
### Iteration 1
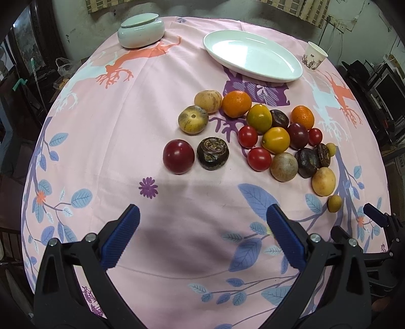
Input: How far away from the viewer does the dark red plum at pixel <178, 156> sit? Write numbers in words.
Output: seventeen centimetres
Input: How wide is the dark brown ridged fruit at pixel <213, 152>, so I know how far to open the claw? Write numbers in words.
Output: four centimetres
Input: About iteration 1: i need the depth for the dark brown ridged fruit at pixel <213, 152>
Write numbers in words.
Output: nineteen centimetres

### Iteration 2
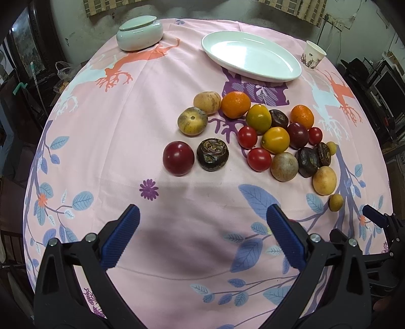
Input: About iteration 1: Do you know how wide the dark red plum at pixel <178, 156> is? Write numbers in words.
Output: four centimetres

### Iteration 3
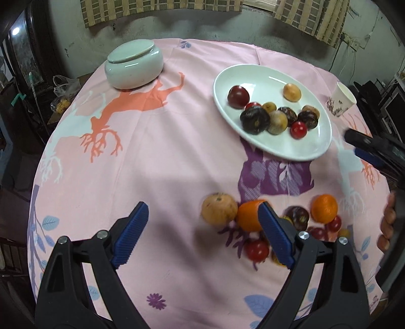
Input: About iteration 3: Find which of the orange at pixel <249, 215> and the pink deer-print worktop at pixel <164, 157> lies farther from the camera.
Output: the pink deer-print worktop
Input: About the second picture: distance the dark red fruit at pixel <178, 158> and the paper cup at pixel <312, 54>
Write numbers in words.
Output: forty-seven centimetres
